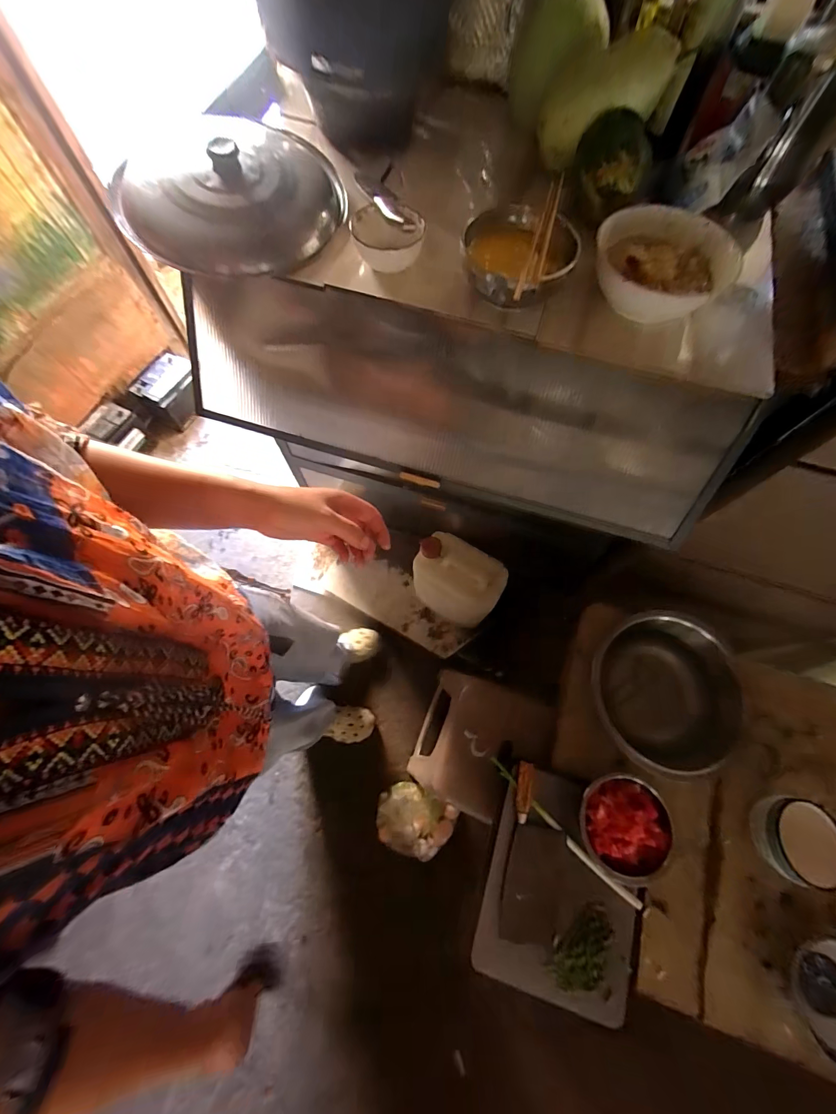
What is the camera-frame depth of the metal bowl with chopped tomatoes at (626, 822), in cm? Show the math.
Edges: (626, 774), (626, 880)
Real span parallel to the image plane ≈ 19.7 cm
Apparent span = 880 - 774 = 106 px
Focal length ≈ 390 px
Distance = focal length * real span / apparent span = 390 * 19.7 / 106 = 72.5 cm
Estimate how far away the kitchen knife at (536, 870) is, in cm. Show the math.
Edges: (533, 810), (519, 944)
Real span parallel to the image plane ≈ 25.9 cm
Apparent span = sqrt((533 - 519)^2 + (944 - 810)^2) = 135 px
Distance = focal length * real span / apparent span = 390 * 25.9 / 135 = 74.8 cm
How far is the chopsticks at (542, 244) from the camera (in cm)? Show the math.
Edges: (563, 172), (519, 299)
Real span parallel to the image plane ≈ 16.8 cm
Apparent span = sqrt((563 - 519)^2 + (299 - 172)^2) = 134 px
Distance = focal length * real span / apparent span = 390 * 16.8 / 134 = 48.9 cm
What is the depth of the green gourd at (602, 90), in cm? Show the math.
Edges: (536, 134), (680, 49)
Real span parallel to the image plane ≈ 23.6 cm
Apparent span = sqrt((680 - 536)^2 + (134 - 49)^2) = 167 px
Distance = focal length * real span / apparent span = 390 * 23.6 / 167 = 55.1 cm
